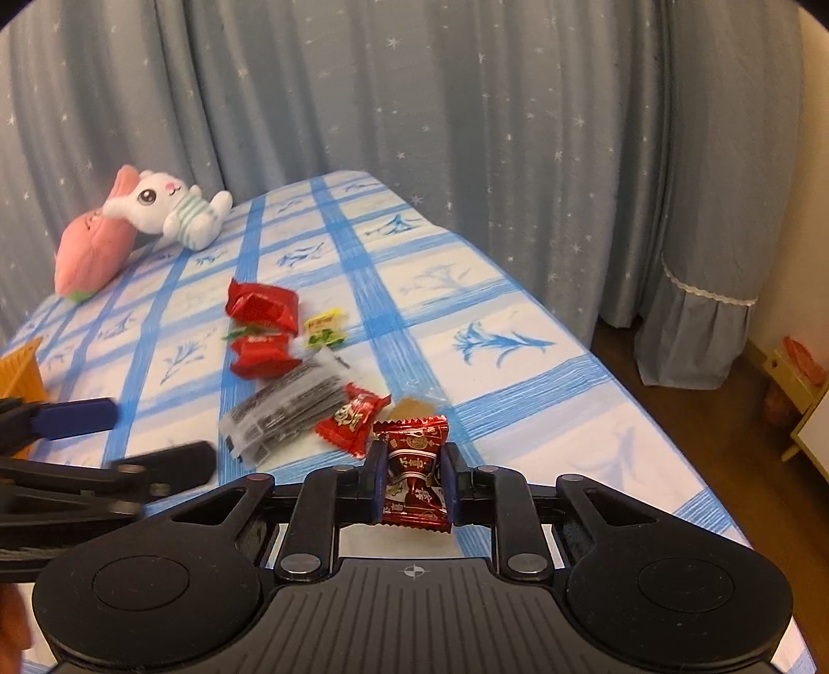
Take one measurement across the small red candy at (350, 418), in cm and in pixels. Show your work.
Actual size ≈ 3.5 cm
Edge pixels: (336, 447), (364, 390)
Apparent size = √((364 − 336)² + (447 − 390)²) = 64 px
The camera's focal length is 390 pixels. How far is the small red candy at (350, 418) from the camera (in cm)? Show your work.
Distance from the camera = focal length × actual size / apparent size = 390 × 3.5 / 64 = 21.3 cm
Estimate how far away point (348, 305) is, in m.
0.314
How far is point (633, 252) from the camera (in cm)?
109.7
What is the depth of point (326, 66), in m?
0.605
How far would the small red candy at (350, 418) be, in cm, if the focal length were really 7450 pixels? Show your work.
Distance from the camera = focal length × actual size / apparent size = 7450 × 3.5 / 64 = 407.4 cm
